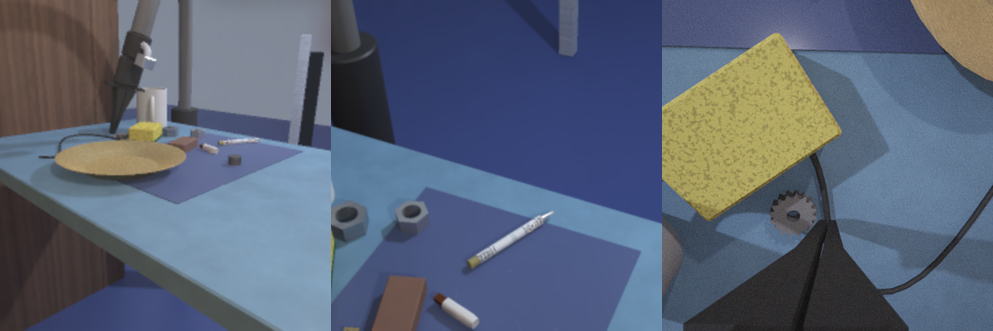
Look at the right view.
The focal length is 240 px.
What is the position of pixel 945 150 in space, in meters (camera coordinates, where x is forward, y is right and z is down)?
(0.175, 0.090, -0.011)

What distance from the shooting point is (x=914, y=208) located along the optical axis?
187 millimetres

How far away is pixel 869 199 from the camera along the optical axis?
0.18 m

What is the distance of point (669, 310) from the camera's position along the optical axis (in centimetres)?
18.7

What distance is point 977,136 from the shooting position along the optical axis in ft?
0.57

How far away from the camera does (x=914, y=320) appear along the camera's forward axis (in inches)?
8.87

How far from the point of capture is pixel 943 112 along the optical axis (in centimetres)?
16.6

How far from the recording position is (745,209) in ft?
0.56

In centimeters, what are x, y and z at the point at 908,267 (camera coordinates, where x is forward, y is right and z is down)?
(20.4, 7.1, 8.9)

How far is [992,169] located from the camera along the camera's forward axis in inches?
7.30

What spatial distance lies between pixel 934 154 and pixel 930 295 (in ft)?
0.46

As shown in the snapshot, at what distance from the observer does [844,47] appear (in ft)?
0.48

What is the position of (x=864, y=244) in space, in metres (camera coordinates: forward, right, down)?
(0.191, 0.030, 0.063)
